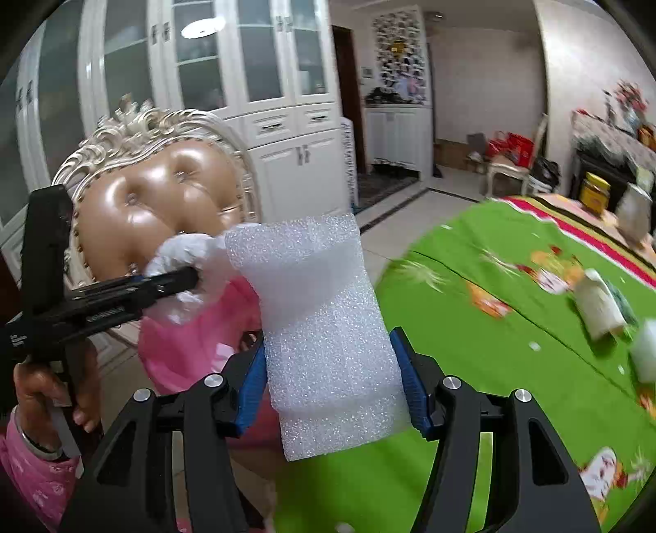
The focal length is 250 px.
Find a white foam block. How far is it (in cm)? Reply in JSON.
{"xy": [320, 320], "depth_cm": 10.0}
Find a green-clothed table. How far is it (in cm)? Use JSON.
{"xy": [513, 349], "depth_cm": 19.2}
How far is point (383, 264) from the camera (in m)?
1.634
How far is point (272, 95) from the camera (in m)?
1.223
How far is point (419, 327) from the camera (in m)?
0.236
